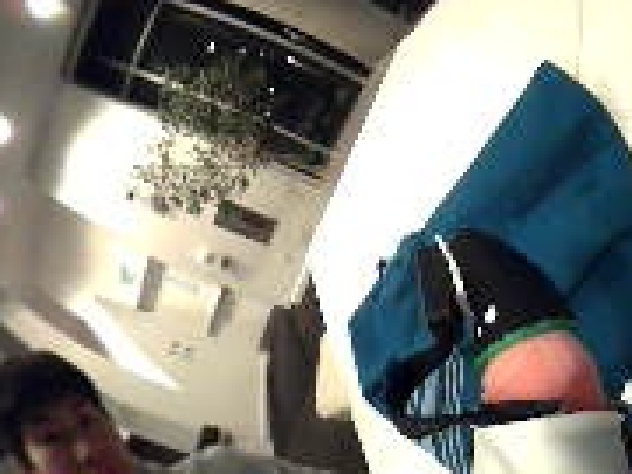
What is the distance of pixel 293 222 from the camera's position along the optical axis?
3263mm

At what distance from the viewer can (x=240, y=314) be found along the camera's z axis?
3.880m

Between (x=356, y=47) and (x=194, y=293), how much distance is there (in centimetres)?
361.0

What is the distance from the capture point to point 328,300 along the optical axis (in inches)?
26.73

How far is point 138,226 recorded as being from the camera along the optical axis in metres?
3.039

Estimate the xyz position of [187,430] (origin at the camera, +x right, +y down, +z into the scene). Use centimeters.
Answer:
(-139.2, 205.8, 242.5)

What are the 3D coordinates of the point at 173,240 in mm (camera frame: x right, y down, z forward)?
(-1730, 71, 3153)

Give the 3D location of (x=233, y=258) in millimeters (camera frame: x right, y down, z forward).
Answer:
(-1010, 267, 3312)

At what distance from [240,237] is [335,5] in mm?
2735

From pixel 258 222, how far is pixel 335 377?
2308 mm

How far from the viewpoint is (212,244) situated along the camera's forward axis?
3215mm

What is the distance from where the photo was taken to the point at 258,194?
10.147 ft

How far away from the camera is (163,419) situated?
240.1 centimetres

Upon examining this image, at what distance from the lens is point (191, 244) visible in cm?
319.2

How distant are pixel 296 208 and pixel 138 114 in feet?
7.152

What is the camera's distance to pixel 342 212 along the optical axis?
81.3 cm
